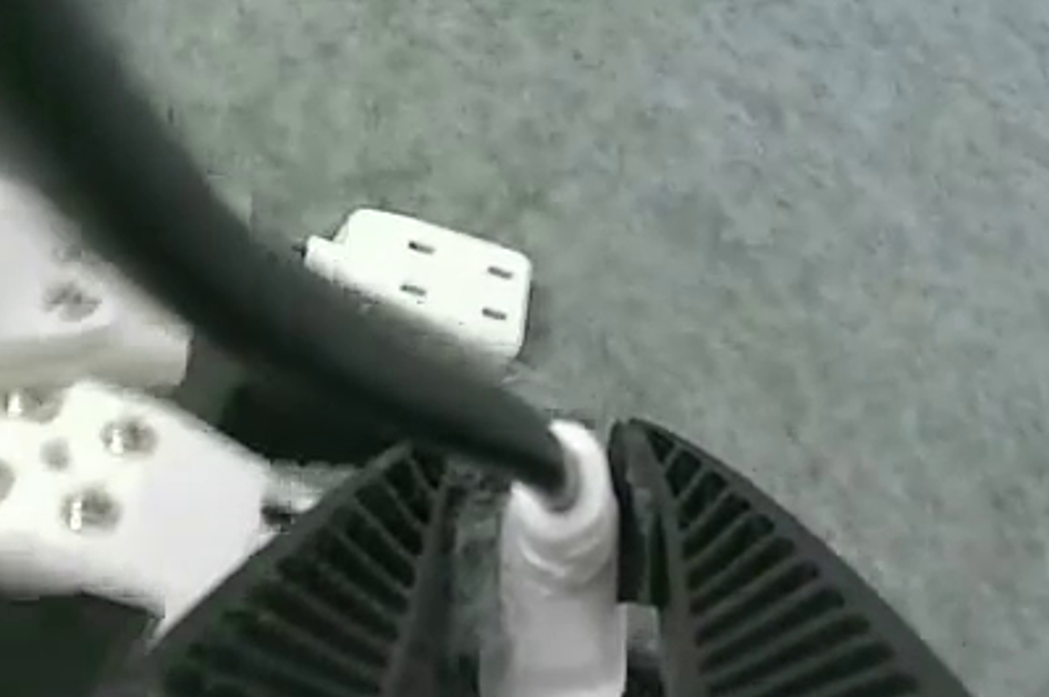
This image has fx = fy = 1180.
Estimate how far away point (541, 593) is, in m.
0.117
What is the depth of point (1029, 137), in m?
0.415
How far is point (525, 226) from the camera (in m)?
0.333
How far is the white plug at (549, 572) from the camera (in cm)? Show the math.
Actual span ≈ 1.2 cm
Endpoints: (496, 570), (617, 576)
Span in pixels = √((617 - 496)² + (576 - 570)²) = 121 px
Distance = focal length · actual span / span in pixels = 1180 · 1.2 / 121 = 11.7 cm
